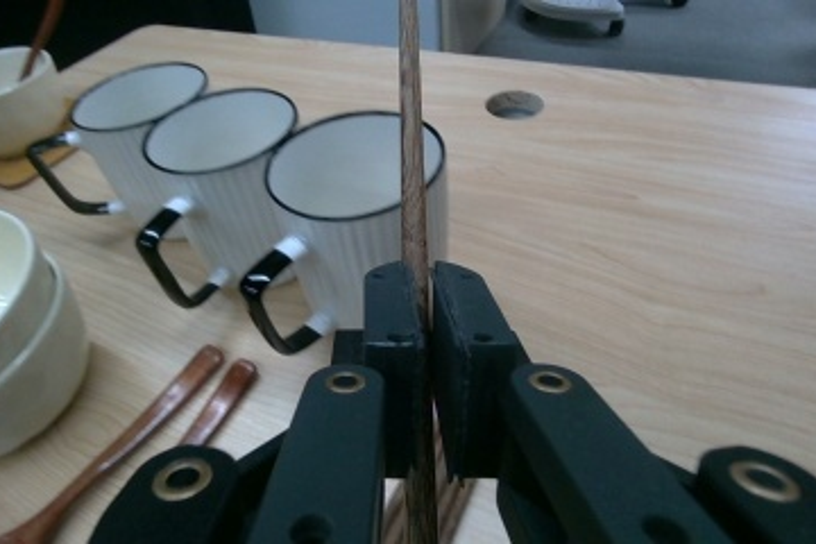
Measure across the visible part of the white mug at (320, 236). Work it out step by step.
Real span ≈ 11.5 cm
Edge pixels: (320, 121), (320, 336)
Span in the image = 336 − 121 = 215 px
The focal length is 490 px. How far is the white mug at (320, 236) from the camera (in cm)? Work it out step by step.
Depth = focal length × real span / span in the image = 490 × 11.5 / 215 = 26.2 cm
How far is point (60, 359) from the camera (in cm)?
24.1
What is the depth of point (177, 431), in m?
0.255
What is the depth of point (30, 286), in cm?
22.1
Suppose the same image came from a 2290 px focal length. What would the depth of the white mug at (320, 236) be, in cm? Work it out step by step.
Depth = focal length × real span / span in the image = 2290 × 11.5 / 215 = 122.5 cm
